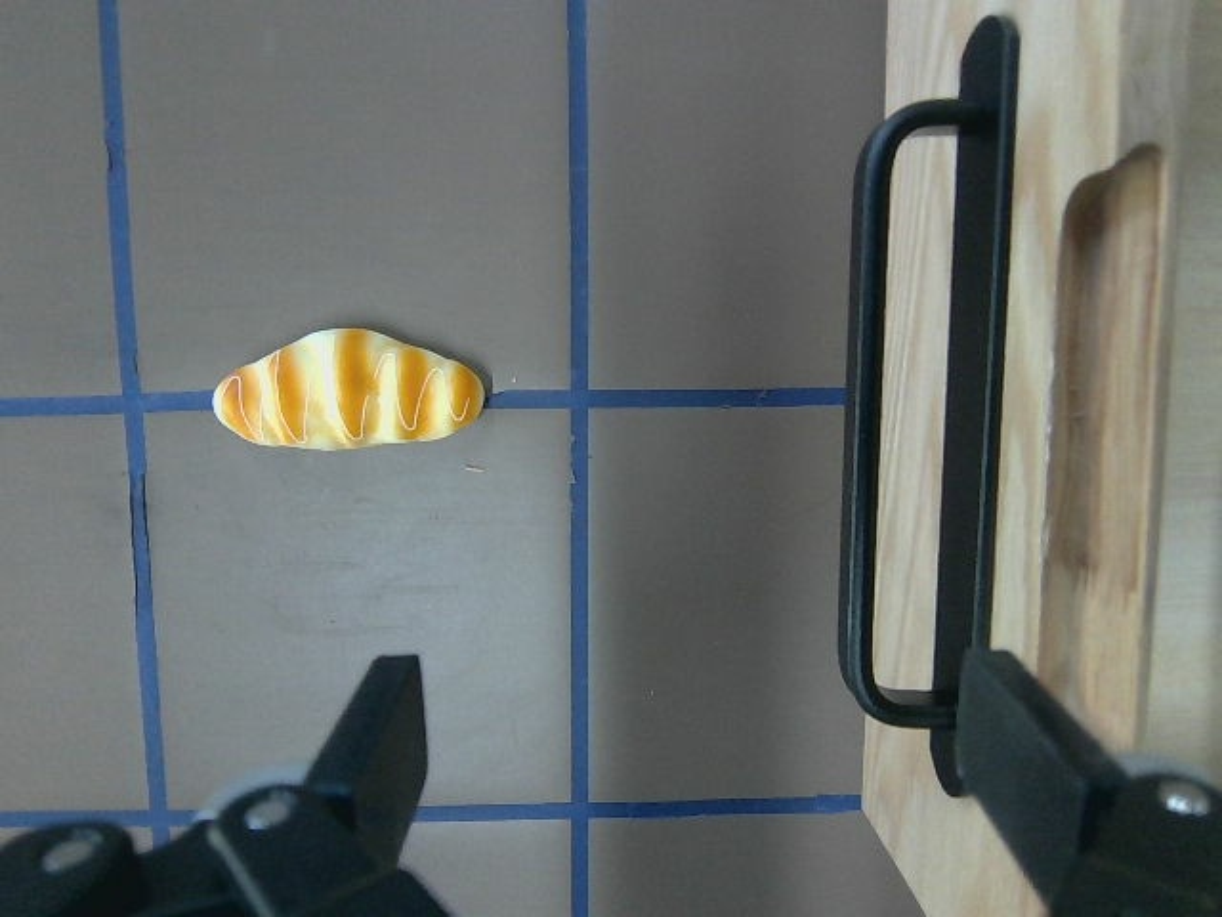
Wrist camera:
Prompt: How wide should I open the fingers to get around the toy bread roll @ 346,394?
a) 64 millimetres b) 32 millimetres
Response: a

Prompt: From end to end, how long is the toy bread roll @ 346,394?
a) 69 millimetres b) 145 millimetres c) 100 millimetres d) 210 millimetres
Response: b

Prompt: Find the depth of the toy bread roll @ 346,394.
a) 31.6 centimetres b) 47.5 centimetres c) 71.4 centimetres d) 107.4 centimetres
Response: b

